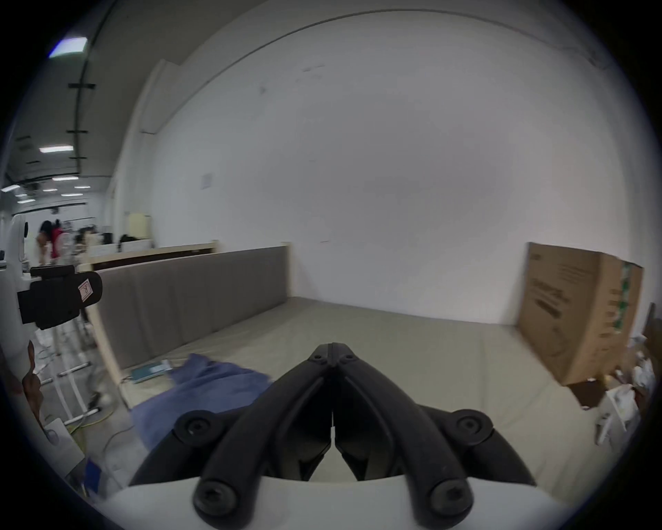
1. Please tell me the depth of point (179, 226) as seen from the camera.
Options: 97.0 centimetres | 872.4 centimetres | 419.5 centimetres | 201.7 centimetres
201.7 centimetres
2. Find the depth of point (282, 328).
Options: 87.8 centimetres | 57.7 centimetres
87.8 centimetres
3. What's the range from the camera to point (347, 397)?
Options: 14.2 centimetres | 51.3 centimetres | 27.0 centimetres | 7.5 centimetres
7.5 centimetres
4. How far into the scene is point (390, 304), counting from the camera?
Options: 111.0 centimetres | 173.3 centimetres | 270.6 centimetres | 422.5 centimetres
111.0 centimetres
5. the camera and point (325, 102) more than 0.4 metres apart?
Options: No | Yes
Yes
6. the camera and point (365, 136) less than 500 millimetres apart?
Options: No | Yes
No
